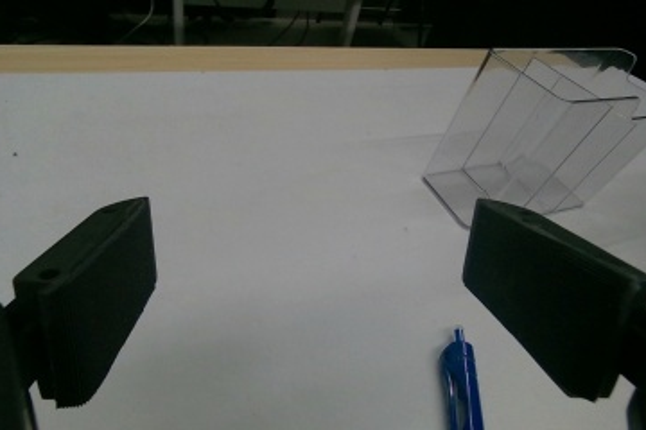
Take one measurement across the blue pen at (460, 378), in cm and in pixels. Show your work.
True size ≈ 1.5 cm
Edge pixels: (444, 381), (476, 377)
Size in the image = sqrt((476 - 444)^2 + (381 - 377)^2) = 32 px
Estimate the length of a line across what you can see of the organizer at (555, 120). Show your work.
True size ≈ 15.6 cm
Edge pixels: (449, 209), (620, 50)
Size in the image = sqrt((620 - 449)^2 + (209 - 50)^2) = 233 px
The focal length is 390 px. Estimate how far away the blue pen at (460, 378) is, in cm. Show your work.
Distance = focal length * true size / size in the image = 390 * 1.5 / 32 = 18.3 cm
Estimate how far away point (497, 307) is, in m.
0.095
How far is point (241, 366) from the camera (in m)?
0.177
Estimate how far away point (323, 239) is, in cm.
23.9
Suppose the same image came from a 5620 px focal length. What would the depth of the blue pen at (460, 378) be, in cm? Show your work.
Distance = focal length * true size / size in the image = 5620 * 1.5 / 32 = 263.4 cm
